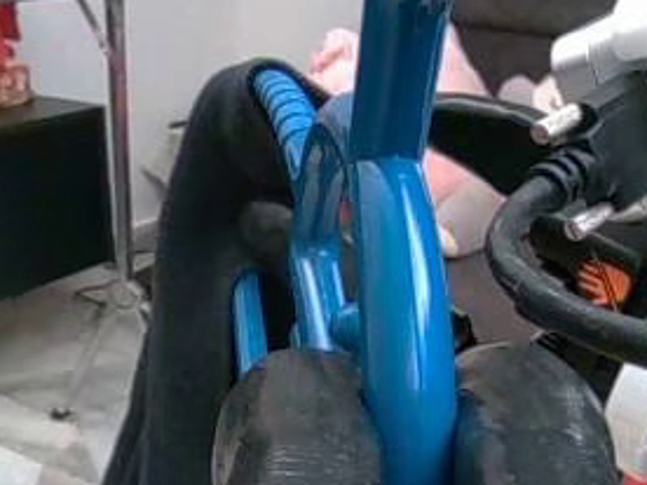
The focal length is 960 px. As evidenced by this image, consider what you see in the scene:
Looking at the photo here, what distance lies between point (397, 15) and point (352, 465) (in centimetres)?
4.1

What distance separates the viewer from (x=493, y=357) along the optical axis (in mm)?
86

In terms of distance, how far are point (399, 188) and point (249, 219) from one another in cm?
9.0

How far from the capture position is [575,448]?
0.071 m

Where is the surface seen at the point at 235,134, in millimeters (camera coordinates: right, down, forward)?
(-16, -20, 179)

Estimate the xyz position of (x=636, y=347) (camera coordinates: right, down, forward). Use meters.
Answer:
(0.042, 0.014, 0.126)

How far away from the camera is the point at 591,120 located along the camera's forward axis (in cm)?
16.2

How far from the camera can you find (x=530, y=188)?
0.156 m

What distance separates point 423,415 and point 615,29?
4.27 inches

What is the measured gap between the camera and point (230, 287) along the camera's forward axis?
0.592 ft

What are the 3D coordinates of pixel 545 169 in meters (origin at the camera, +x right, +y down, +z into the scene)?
(0.037, -0.012, 0.158)

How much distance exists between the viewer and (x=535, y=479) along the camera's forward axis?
0.067 meters

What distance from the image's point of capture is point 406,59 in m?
0.090

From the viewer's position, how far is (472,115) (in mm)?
207

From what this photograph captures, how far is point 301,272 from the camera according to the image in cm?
14.4
